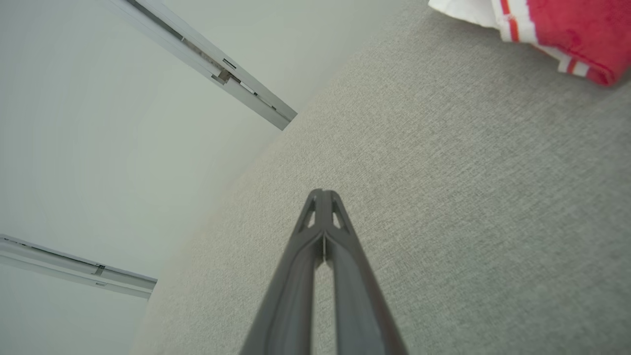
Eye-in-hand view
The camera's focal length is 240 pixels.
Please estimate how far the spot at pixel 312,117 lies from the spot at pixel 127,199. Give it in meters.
0.793 meters.
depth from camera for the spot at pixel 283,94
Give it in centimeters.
69.1 centimeters.
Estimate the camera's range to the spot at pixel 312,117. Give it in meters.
0.353 meters.
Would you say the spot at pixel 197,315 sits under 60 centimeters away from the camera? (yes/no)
Yes.
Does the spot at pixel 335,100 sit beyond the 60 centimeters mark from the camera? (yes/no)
No.
